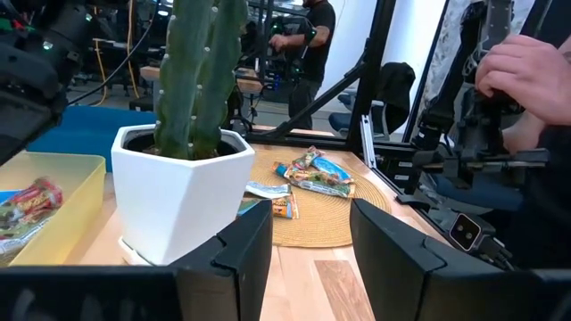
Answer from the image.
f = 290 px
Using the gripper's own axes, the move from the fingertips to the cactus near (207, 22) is 79 mm left, 84 mm up and 172 mm forward.
